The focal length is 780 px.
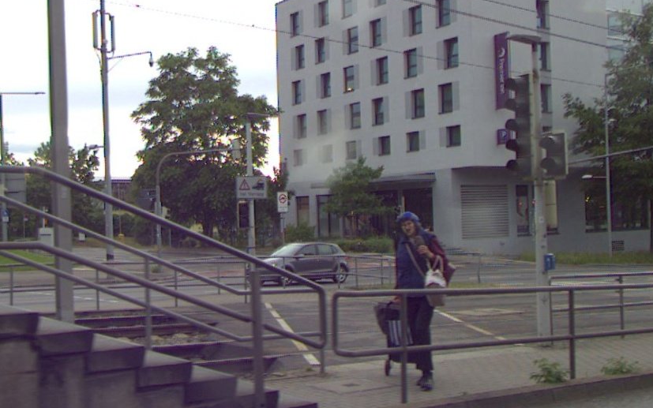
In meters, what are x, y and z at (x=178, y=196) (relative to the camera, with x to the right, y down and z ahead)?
(-10.45, -0.57, 53.97)

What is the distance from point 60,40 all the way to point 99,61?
64.8 feet

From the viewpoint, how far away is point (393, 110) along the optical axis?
5896 centimetres

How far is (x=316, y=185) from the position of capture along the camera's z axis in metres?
65.8

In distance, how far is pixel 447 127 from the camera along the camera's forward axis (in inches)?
2203

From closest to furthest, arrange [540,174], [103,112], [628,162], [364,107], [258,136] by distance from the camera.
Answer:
1. [540,174]
2. [103,112]
3. [628,162]
4. [258,136]
5. [364,107]

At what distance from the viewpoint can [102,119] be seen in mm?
29642

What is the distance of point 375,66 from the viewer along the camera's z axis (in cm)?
6078

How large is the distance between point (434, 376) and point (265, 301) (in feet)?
27.2

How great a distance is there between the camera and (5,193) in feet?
20.3

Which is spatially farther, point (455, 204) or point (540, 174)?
point (455, 204)

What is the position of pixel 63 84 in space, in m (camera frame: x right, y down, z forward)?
(-3.77, -1.67, 10.74)

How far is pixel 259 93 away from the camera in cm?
5882

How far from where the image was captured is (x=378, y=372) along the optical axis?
27.5ft

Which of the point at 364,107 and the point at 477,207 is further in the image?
the point at 364,107

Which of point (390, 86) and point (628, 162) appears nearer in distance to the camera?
point (628, 162)

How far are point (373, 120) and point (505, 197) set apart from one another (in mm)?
10846

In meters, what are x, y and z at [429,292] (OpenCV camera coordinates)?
(0.96, 0.83, 7.86)

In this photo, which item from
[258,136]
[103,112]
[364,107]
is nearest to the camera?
[103,112]

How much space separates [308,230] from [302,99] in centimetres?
1607

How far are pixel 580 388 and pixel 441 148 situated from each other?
160 feet

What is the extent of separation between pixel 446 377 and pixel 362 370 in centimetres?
85

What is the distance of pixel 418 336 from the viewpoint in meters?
8.07
